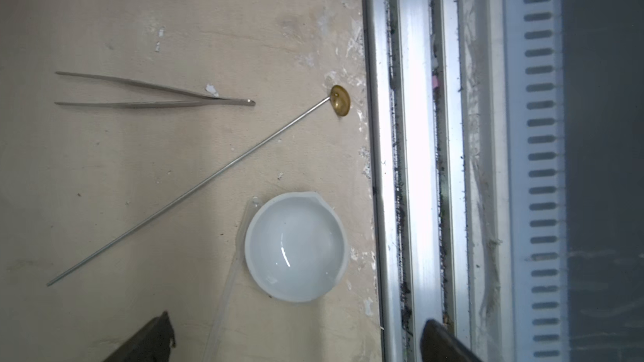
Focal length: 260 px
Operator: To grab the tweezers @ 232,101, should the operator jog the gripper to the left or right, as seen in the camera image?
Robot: left
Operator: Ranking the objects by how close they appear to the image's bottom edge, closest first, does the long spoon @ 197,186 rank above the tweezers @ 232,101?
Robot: yes
